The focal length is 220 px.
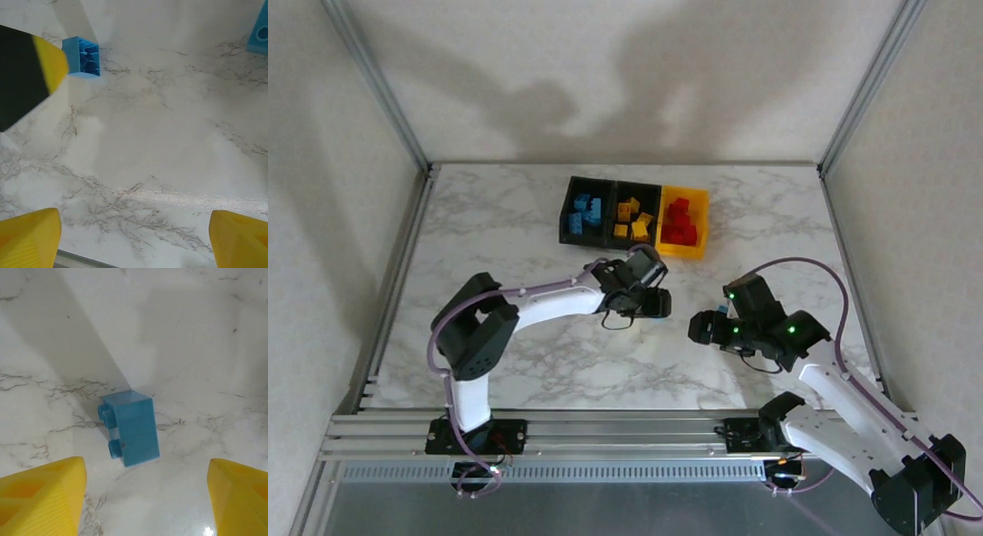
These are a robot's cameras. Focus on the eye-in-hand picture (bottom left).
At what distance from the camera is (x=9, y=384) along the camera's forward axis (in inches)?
4.47

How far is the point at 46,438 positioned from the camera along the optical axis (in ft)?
0.41

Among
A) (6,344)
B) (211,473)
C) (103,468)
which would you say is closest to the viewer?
(211,473)

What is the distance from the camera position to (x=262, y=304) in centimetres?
15.5

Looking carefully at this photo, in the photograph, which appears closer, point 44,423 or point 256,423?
point 44,423

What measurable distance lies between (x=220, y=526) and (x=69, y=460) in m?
0.06

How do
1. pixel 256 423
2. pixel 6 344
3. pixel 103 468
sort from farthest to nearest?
1. pixel 256 423
2. pixel 103 468
3. pixel 6 344

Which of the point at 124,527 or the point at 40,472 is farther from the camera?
the point at 124,527

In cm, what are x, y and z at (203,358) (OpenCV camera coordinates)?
(4.7, -3.0, 14.7)

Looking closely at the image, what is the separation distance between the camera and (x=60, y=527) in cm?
7.2

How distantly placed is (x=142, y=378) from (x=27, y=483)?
84mm

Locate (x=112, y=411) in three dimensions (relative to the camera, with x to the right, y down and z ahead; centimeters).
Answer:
(-1.0, 0.4, 10.6)

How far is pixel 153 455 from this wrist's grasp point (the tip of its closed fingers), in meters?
0.02

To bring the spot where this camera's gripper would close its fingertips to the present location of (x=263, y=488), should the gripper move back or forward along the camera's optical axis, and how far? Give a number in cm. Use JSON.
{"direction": "back", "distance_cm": 2.7}

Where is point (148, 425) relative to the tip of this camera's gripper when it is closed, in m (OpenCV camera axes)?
(0.002, -0.018, 0.012)

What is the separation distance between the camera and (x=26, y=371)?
0.376ft

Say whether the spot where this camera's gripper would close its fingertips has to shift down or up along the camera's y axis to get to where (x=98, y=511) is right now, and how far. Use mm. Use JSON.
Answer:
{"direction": "down", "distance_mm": 41}

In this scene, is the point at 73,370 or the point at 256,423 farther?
the point at 256,423

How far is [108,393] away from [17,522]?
3.36 inches

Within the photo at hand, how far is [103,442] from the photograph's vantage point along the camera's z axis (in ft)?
0.44

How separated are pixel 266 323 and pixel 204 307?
0.06 meters

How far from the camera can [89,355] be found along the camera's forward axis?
123 mm

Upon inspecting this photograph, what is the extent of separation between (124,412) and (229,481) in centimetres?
5.2

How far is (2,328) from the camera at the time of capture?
0.11m

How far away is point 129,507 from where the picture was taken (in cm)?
14.8

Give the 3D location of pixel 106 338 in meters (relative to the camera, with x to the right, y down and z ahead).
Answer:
(-0.015, -0.036, 0.124)

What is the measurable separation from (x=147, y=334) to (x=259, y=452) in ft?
0.45
